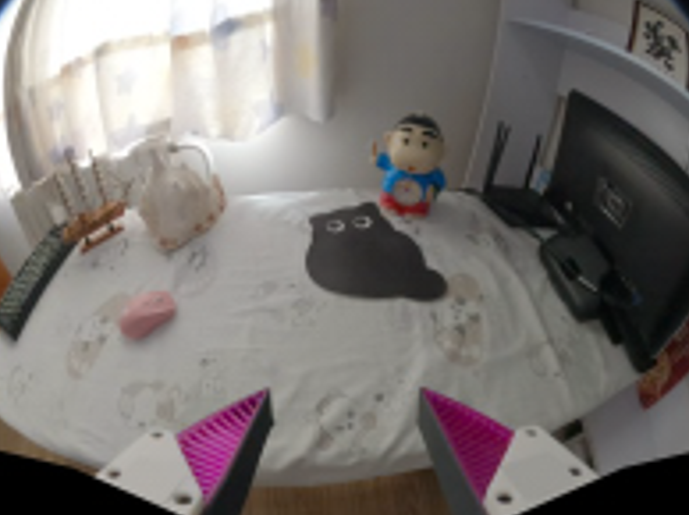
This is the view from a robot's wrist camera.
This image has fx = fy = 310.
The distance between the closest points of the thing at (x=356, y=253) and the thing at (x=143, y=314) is 21.8 centimetres.
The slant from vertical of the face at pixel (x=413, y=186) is 4°.
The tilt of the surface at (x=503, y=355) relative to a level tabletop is 0°.
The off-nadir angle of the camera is 47°.
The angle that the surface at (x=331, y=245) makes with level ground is 1°.
